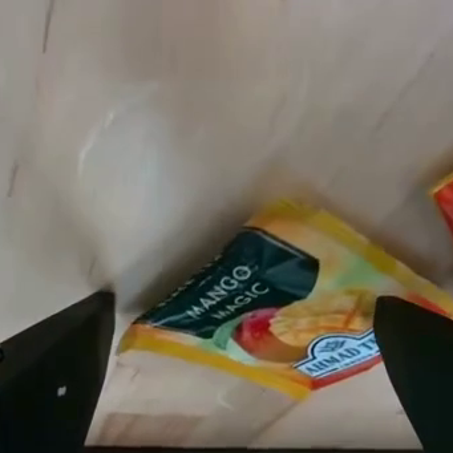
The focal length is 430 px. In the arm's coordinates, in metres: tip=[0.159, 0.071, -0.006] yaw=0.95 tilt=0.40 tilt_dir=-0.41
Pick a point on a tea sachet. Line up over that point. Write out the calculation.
Tea sachet: at (265, 314)
Spot straight below the gripper: (246, 307)
Offset right in the picture ≈ 0.005 m
Offset up in the picture ≈ -0.004 m
Picture right, in the arm's axes = (cos(yaw), sin(yaw)) = (cos(0.95), sin(0.95)) = (0.582, 0.813)
Picture up, in the arm's axes = (-sin(yaw), cos(yaw)) = (-0.813, 0.582)
Move = offset right × picture right + offset up × picture up = 0.005 × (0.582, 0.813) + (-0.004) × (-0.813, 0.582) = (0.006, 0.002) m
New position = tip + move = (0.159, 0.071) + (0.006, 0.002) = (0.165, 0.073) m
Distance to move = √(0.006² + 0.002²) = 0.006 m
Lined up before the move (within 0.02 m)? 0.006 < 0.02, so yes
